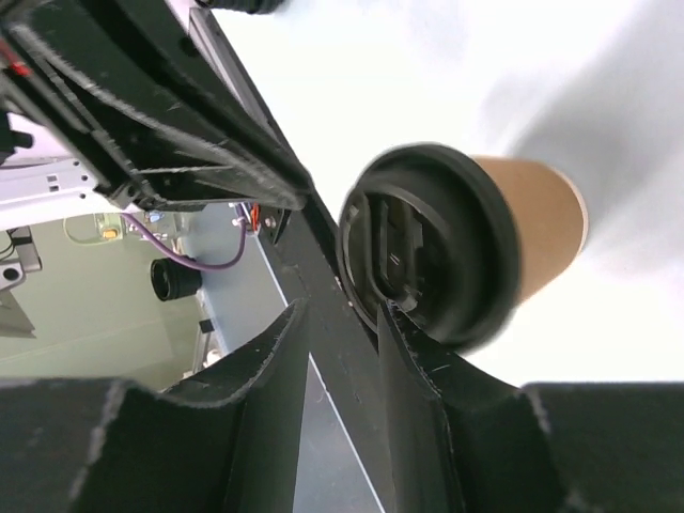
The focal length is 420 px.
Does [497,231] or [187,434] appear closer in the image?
[187,434]

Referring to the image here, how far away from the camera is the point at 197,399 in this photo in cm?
6.6

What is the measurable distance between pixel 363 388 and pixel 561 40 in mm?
320

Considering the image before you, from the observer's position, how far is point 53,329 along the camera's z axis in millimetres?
1474

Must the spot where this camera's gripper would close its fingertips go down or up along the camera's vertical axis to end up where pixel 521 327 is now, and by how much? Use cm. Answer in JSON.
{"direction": "down", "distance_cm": 2.3}

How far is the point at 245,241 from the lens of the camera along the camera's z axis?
591 mm

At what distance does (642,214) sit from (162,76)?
21.6 cm

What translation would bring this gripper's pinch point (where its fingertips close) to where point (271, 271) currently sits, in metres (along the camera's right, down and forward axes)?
(-0.096, -0.001, 0.395)

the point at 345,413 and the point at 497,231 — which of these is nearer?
the point at 497,231

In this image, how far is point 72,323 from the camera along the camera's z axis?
1.500m

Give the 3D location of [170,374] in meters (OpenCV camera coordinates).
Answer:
(-0.819, 0.534, 1.929)

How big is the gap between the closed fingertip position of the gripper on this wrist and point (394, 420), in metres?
0.055

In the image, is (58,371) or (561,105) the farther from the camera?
(58,371)

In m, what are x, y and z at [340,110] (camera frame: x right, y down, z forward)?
(-0.006, -0.127, 0.357)

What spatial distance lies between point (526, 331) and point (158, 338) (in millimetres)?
1804

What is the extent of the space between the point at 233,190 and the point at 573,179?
169 millimetres

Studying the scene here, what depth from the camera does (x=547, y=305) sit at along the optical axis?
0.741ft

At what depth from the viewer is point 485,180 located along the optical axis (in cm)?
14.3

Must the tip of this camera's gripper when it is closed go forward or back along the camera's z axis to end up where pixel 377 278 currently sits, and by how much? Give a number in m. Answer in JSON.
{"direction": "forward", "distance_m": 0.026}

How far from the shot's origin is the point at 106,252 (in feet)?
4.741

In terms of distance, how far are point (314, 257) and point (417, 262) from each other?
0.950 ft

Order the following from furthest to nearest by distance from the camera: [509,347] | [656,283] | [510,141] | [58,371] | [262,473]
[58,371]
[509,347]
[510,141]
[656,283]
[262,473]

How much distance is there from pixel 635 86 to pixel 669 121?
0.81 inches

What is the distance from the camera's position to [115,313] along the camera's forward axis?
1583mm

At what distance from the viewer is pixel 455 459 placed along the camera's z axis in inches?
2.18

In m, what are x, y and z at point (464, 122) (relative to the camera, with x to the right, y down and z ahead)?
(0.071, -0.083, 0.251)

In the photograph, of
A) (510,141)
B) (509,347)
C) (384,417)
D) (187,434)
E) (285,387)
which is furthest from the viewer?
(384,417)
